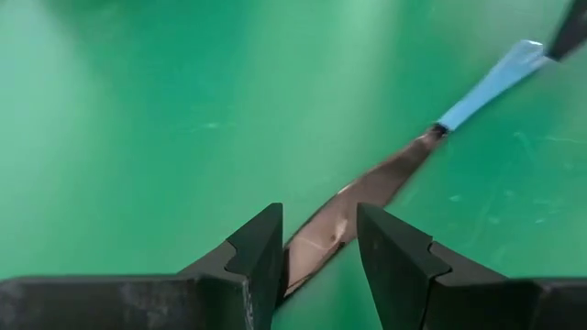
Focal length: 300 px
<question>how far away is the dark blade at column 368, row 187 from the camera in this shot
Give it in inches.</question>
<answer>5.6 inches</answer>
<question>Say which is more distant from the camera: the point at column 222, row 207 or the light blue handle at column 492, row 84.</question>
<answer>the light blue handle at column 492, row 84</answer>
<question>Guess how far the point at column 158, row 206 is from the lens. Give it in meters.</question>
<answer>0.139 meters</answer>
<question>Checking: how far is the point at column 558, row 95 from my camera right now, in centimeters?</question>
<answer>17.2 centimeters</answer>
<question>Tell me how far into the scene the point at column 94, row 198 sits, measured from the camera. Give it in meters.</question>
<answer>0.141 meters</answer>
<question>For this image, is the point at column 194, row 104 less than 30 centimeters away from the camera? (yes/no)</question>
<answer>yes</answer>
